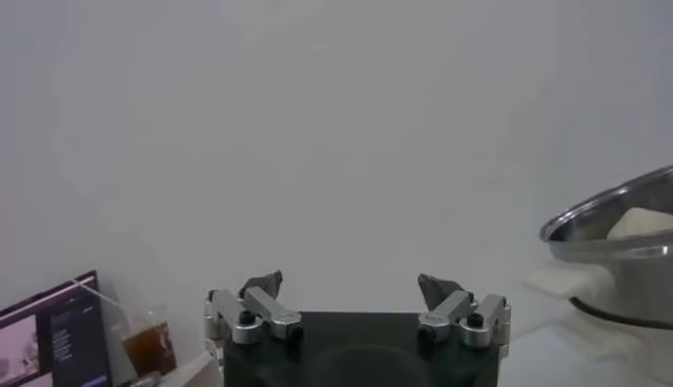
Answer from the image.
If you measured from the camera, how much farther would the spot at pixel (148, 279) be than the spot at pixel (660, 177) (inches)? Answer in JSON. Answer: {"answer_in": 12.2}
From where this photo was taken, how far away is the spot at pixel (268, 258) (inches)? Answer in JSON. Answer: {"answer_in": 27.7}
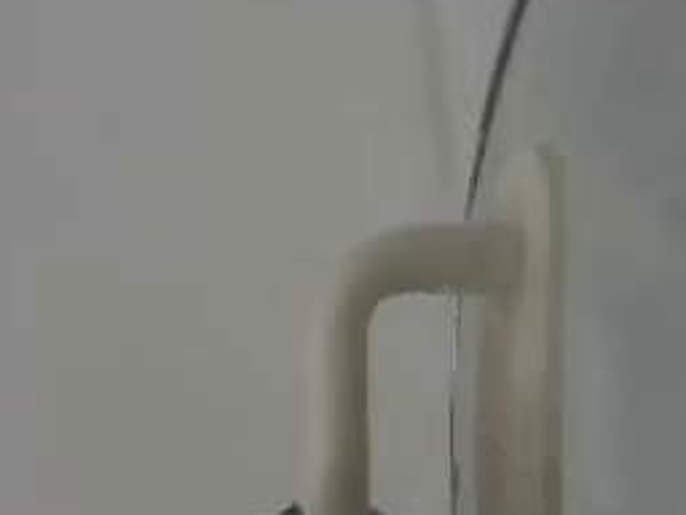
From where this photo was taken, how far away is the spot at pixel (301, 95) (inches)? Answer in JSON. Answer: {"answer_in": 22.8}
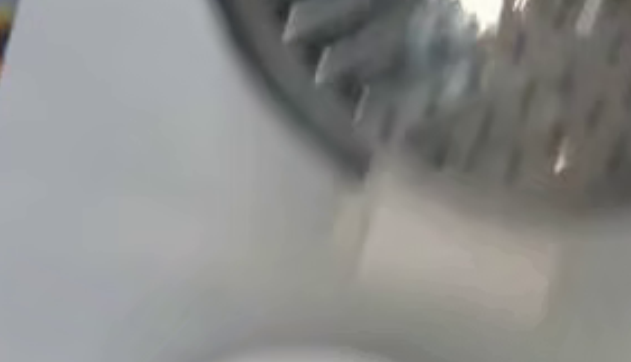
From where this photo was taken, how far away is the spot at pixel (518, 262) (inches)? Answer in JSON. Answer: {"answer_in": 18.9}
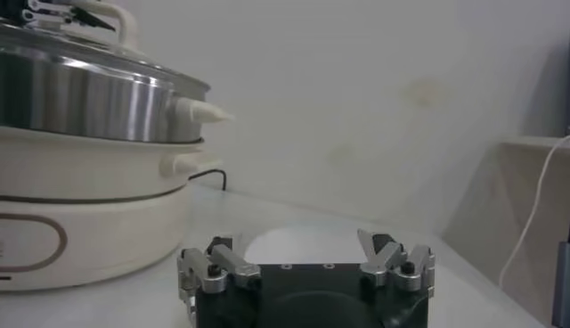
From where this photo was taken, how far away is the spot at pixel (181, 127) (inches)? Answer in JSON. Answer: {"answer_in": 12.6}
